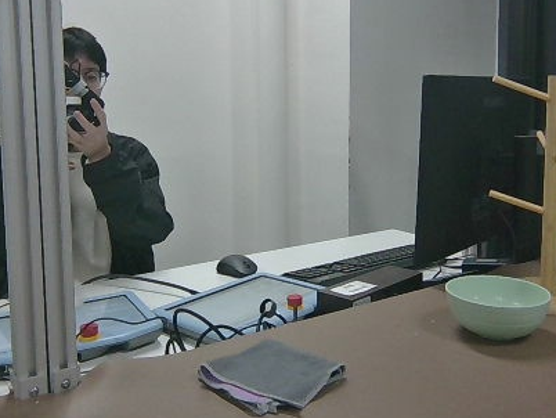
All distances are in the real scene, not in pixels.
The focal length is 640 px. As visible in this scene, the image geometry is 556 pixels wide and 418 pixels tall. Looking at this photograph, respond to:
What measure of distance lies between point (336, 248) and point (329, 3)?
1275mm

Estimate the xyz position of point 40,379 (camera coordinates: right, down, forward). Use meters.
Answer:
(-0.251, 0.180, 0.696)

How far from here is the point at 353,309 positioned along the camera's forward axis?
0.971 metres

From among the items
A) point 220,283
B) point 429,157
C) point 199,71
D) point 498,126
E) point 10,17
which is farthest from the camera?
point 199,71

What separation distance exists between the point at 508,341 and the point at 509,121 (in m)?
0.597

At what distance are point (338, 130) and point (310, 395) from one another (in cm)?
202.6

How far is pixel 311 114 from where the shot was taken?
2.753 meters

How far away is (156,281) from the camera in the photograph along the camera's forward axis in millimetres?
1422

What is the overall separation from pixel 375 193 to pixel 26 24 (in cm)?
219.5

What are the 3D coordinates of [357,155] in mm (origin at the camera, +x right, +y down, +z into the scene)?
(328, -220, 2638)

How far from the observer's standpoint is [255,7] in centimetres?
286.0

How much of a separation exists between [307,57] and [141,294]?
1652 mm

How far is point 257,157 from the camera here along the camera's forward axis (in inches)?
115.06

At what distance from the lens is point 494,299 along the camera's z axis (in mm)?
917

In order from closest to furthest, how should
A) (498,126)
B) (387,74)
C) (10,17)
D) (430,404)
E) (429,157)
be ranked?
(10,17)
(430,404)
(429,157)
(498,126)
(387,74)

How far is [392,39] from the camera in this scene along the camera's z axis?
8.746 ft

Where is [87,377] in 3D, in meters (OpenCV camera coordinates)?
(-0.214, 0.189, 0.743)

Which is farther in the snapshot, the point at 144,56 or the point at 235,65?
the point at 235,65

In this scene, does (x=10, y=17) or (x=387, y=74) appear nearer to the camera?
(x=10, y=17)

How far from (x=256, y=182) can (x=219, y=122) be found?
331 mm

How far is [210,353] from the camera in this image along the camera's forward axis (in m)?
0.811

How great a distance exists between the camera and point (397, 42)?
2.689m

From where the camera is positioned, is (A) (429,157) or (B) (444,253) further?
(B) (444,253)
